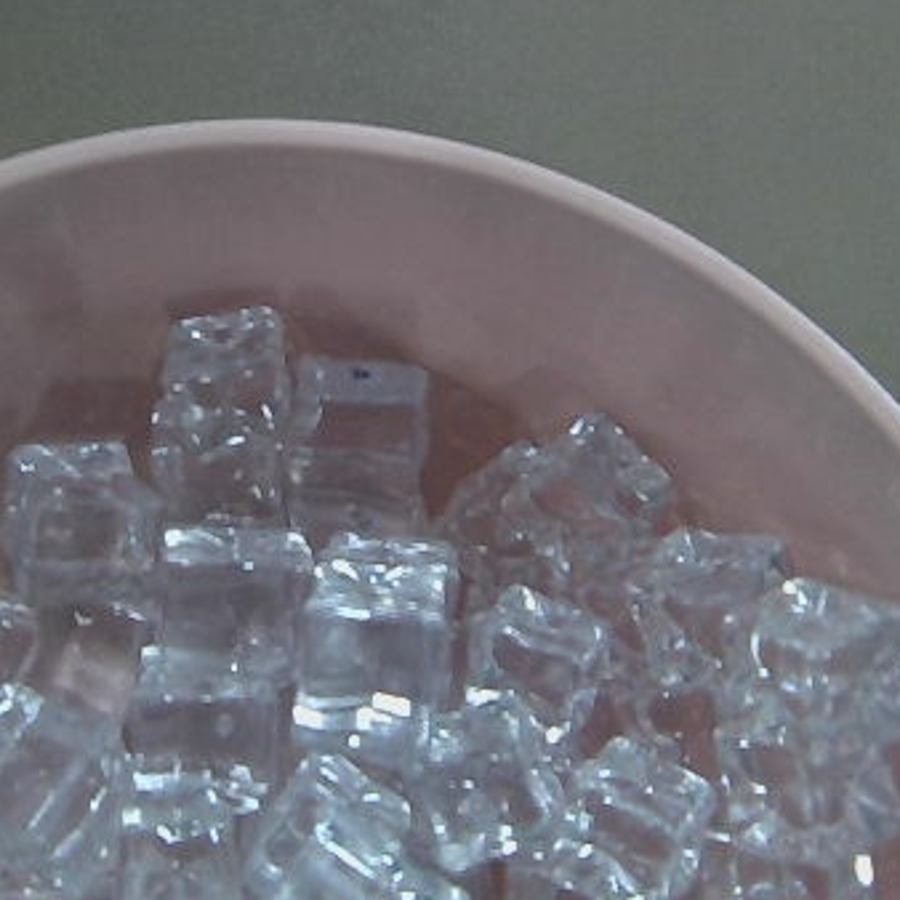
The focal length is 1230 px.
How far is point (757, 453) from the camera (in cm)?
17.5
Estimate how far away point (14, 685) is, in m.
0.198
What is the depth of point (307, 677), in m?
0.191
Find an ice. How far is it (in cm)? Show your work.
Pixel: (78, 531)
Endpoints: (81, 443), (81, 603)
Apparent size = 603 − 443 = 160 px
Real size ≈ 2.7 cm
Distance from the camera = focal length × real size / apparent size = 1230 × 2.7 / 160 = 20.8 cm
